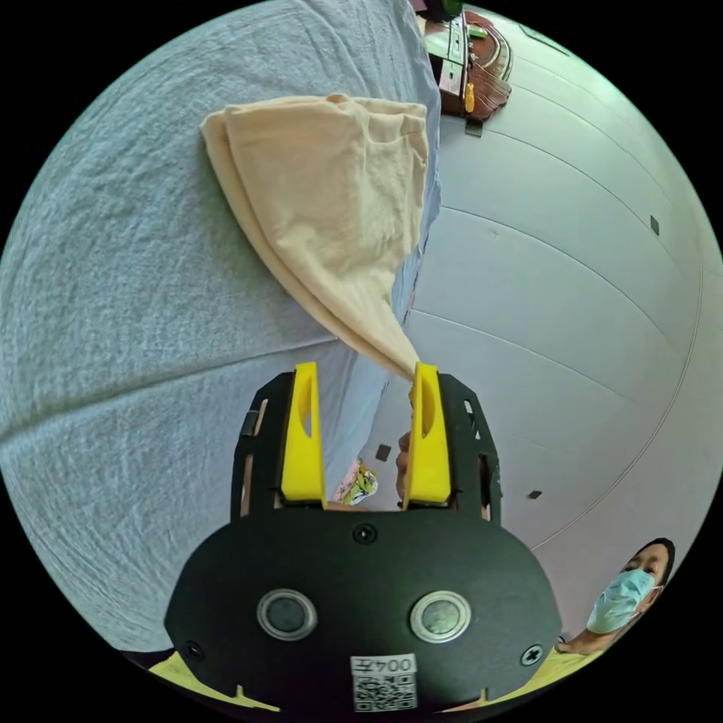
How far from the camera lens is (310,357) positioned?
0.22 m

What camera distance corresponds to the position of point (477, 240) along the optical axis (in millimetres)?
860

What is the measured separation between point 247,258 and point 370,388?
1.831 ft

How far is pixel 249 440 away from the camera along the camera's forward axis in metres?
0.07

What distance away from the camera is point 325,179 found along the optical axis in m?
0.11

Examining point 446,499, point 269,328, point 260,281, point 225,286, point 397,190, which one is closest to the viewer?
point 446,499

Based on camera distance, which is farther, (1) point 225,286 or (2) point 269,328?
(2) point 269,328

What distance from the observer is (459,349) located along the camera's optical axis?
1106mm

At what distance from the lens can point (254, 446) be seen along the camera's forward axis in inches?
2.84

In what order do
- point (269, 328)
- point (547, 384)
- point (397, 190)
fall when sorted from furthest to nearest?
1. point (547, 384)
2. point (397, 190)
3. point (269, 328)

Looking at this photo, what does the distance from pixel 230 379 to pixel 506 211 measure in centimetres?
127.1

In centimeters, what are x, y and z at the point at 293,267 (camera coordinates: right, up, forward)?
(-4.4, 6.1, 11.8)

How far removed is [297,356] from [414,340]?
1043mm

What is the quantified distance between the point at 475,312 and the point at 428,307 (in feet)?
0.82

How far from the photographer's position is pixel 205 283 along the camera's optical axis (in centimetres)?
8.3

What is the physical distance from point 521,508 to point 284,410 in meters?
2.40

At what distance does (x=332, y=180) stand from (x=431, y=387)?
15.0 cm

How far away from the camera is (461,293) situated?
992 mm

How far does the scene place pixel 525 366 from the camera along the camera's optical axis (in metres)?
1.01

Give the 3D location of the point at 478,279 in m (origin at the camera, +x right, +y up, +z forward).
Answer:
(0.578, 0.444, 0.935)

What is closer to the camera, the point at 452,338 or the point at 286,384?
the point at 286,384

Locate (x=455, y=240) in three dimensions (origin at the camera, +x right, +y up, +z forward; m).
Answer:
(0.454, 0.633, 0.897)

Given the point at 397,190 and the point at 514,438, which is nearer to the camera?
the point at 397,190
